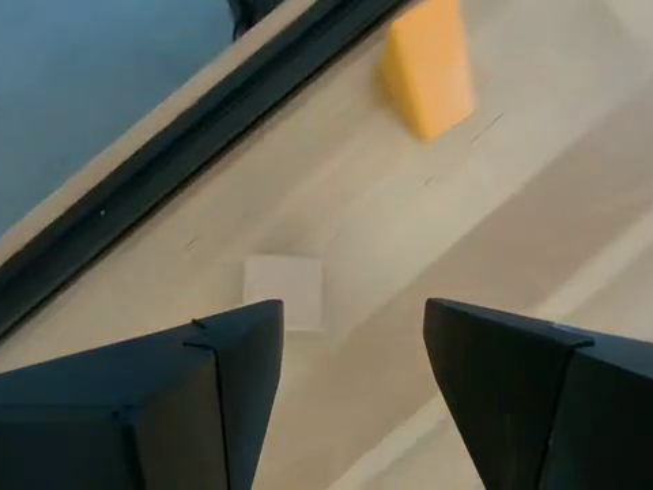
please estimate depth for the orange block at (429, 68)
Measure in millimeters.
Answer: Roughly 197 mm.
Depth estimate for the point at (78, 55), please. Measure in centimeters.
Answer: 102.7 cm or so.
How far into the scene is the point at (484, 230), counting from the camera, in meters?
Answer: Approximately 0.217 m.
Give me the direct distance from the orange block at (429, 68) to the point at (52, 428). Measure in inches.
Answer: Approximately 7.8 in.
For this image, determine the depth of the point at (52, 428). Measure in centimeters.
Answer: Estimated at 3.7 cm.
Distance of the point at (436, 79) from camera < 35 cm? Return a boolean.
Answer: true
